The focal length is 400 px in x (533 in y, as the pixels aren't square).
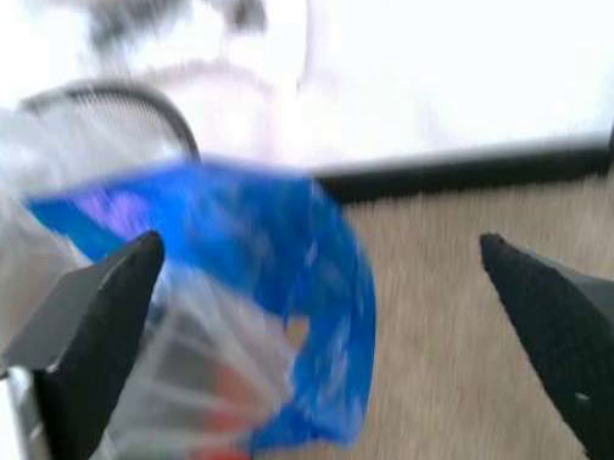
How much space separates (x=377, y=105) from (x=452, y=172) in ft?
0.42

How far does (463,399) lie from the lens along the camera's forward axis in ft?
1.39

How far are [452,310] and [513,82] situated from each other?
0.21 m

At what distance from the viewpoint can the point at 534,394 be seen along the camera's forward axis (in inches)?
16.40

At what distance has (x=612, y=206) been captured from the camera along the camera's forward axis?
0.55 m

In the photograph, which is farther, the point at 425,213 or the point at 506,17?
the point at 425,213

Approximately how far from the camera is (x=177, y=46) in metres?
0.43

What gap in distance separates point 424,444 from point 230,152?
0.34m

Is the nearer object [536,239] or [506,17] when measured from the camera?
[506,17]

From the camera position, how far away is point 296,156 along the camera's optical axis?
51.4 cm

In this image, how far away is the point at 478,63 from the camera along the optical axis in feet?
1.50

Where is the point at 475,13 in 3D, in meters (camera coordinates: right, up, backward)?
(0.176, 0.170, -0.430)

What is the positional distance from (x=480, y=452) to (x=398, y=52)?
32.2 cm

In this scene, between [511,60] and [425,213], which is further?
[425,213]

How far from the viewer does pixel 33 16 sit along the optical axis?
0.39 meters

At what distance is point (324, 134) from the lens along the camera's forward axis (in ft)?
1.63

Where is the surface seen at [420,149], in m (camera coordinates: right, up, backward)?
(0.142, 0.077, -0.513)

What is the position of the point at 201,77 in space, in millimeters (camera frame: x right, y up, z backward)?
(-123, 133, -452)

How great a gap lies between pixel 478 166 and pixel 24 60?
0.57 metres

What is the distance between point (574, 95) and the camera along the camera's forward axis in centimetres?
48.2

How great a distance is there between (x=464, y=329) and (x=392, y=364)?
9.1cm
